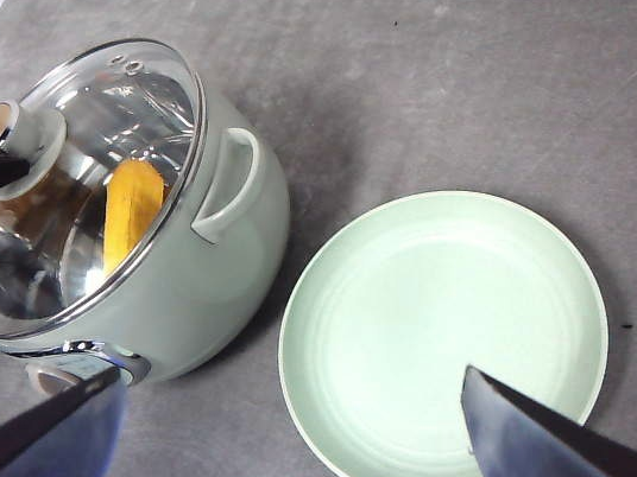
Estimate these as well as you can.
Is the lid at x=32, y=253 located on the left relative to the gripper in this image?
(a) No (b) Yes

b

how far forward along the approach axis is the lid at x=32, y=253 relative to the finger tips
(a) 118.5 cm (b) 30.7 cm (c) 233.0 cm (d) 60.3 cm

b

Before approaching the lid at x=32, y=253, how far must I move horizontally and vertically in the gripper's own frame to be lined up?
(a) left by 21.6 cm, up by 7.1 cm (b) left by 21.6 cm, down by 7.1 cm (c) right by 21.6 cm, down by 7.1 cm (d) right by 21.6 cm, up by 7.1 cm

b

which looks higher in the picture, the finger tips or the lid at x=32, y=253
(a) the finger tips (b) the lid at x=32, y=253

b

